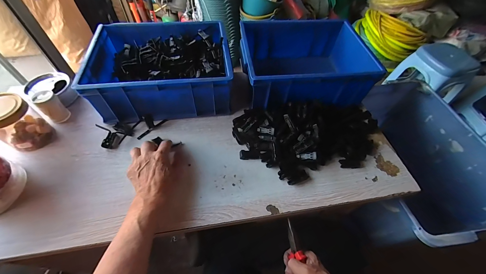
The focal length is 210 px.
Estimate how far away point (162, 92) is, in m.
0.516
